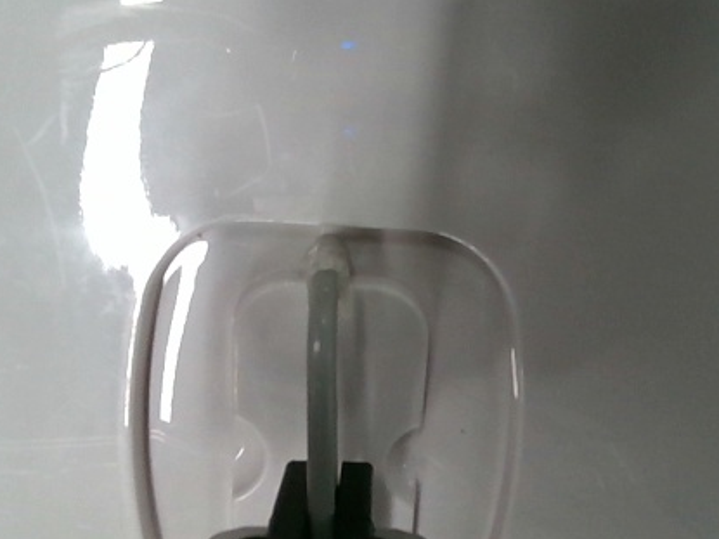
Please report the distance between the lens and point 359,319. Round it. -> 21 cm
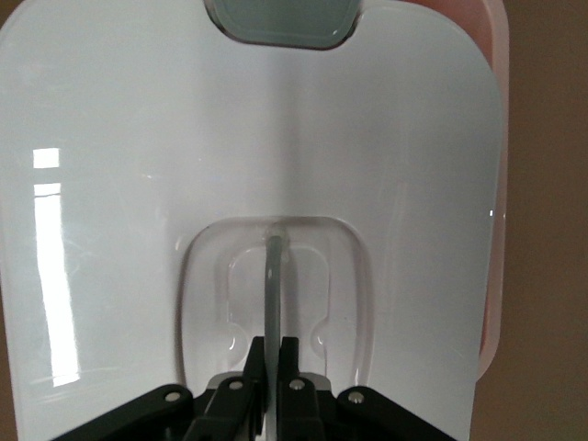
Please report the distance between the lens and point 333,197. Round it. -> 20 cm
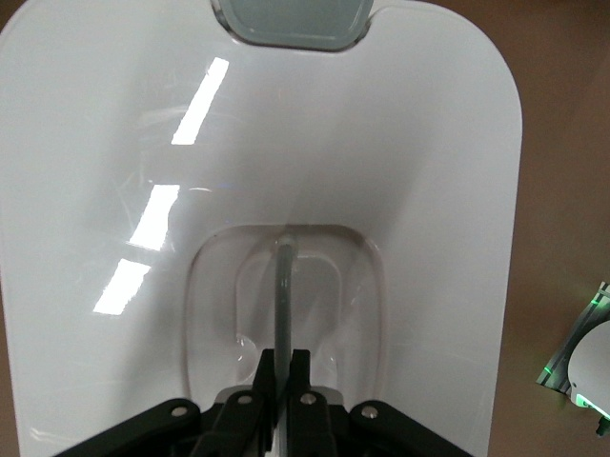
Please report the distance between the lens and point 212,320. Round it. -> 20 cm
